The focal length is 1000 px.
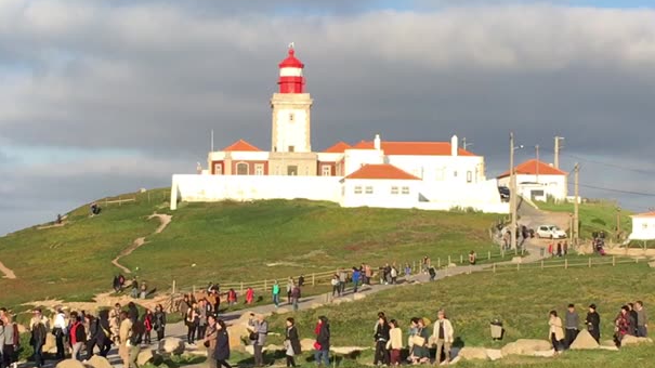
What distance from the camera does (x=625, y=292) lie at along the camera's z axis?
49738mm

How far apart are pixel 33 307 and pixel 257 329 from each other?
3295 centimetres

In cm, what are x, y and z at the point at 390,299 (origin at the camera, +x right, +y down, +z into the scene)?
(314, 587, 5113)

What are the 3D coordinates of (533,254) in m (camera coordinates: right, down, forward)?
(15.14, 5.31, 75.76)

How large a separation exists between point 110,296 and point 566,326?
117ft

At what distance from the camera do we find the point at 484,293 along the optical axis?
50696 millimetres

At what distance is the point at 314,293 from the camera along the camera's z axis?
60303mm

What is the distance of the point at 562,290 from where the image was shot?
50.8 meters

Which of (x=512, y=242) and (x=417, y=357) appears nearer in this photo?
(x=417, y=357)

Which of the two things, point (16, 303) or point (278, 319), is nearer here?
point (278, 319)

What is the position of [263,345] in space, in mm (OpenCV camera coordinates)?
(-2140, 5408, 33199)

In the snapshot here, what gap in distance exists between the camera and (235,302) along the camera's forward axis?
180 feet

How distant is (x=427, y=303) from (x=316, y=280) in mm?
18214

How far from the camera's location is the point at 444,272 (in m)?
65.7

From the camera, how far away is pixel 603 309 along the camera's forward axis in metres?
45.0

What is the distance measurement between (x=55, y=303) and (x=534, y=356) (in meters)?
36.8

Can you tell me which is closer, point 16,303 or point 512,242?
point 16,303

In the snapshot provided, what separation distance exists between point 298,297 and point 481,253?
95.9ft

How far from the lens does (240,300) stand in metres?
57.4

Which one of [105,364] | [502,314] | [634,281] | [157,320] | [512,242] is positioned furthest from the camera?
[512,242]

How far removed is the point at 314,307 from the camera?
48.8 m

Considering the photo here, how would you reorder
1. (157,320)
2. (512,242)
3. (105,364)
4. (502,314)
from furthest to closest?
(512,242)
(502,314)
(157,320)
(105,364)

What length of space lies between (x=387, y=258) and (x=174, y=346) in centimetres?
4246
